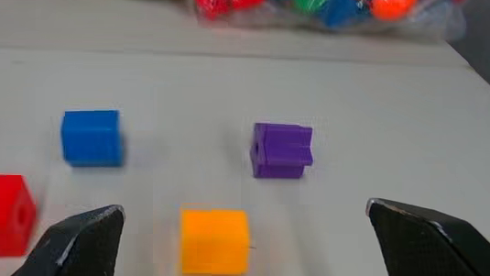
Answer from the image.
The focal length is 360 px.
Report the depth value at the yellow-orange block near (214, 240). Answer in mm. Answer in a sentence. The z-distance from the camera to the yellow-orange block near (214, 240) is 160 millimeters.
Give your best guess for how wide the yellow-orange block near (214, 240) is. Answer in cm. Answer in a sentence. The yellow-orange block near (214, 240) is approximately 3.1 centimeters in width.
